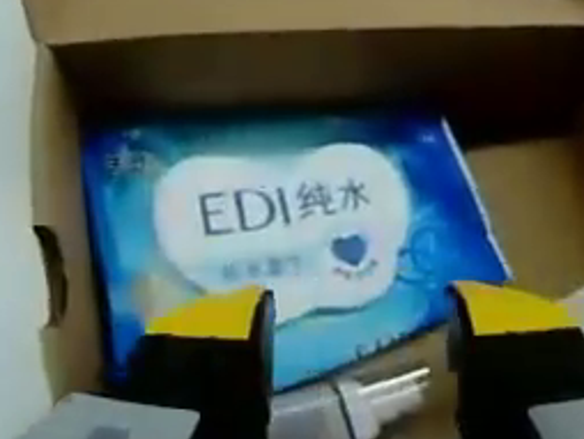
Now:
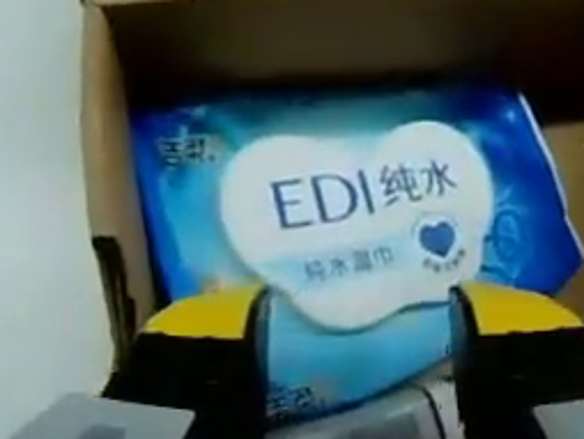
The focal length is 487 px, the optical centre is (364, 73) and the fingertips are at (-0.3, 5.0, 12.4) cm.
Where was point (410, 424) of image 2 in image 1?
[317, 418]
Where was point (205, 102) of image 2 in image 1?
[144, 124]
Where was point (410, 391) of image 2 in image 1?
[318, 388]
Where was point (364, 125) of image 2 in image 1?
[286, 146]
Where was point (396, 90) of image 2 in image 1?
[318, 115]
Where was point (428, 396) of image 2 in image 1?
[338, 393]
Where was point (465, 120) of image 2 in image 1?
[386, 143]
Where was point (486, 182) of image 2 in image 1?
[403, 200]
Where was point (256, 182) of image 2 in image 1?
[186, 195]
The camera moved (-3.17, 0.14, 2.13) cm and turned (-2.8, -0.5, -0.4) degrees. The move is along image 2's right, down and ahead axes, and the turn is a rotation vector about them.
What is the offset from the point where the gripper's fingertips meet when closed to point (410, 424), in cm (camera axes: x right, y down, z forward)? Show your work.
Match in image 1: (317, 418)
Lens distortion: too large to triangulate
Depth by eye ≈ 13.0 cm
Right of the camera ≈ 1.5 cm
Down from the camera ≈ 11.6 cm
Offset = (right, down, depth) − fingertips = (1.5, 11.6, 13.0) − (-0.3, 5.0, 12.4) = (1.8, 6.6, 0.6) cm
Would closing now pinch that exact spot? no
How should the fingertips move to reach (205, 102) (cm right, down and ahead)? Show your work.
Match in image 1: (144, 124)
Lens distortion: too large to triangulate
Depth by eye ≈ 16.2 cm
Right of the camera ≈ -5.5 cm
Down from the camera ≈ 1.0 cm
Offset = (right, down, depth) − fingertips = (-5.5, 1.0, 16.2) − (-0.3, 5.0, 12.4) = (-5.2, -4.0, 3.8) cm
Would closing now pinch that exact spot? no
